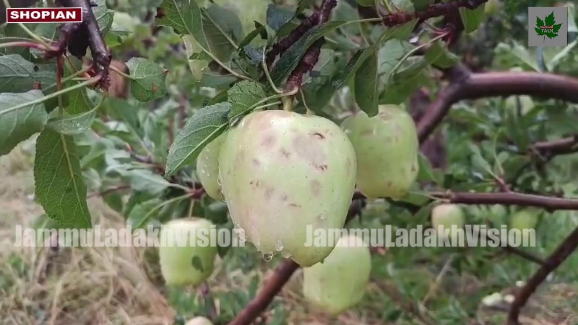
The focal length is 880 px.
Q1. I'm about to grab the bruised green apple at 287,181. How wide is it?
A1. 6.3 cm

